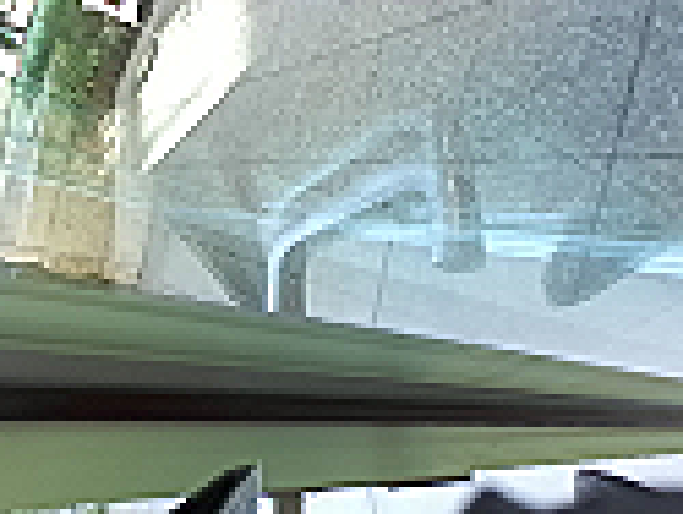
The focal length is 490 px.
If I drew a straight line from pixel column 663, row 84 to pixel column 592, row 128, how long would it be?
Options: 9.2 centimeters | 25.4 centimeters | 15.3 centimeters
15.3 centimeters
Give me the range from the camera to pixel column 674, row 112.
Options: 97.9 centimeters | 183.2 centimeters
97.9 centimeters
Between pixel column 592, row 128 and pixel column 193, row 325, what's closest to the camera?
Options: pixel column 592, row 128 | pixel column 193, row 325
pixel column 193, row 325
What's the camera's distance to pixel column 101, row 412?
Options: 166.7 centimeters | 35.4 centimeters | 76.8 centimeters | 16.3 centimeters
16.3 centimeters
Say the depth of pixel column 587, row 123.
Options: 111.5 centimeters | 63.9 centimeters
111.5 centimeters
